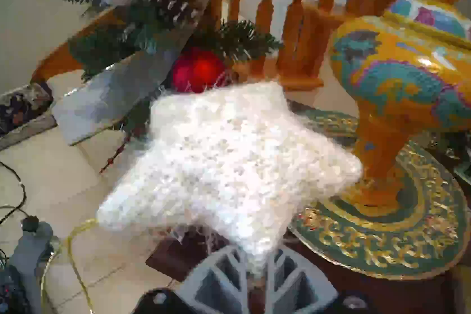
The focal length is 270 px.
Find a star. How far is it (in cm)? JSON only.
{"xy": [232, 163], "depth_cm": 11.2}
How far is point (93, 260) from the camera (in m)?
0.872
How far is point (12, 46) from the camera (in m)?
1.166
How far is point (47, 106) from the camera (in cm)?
126.0
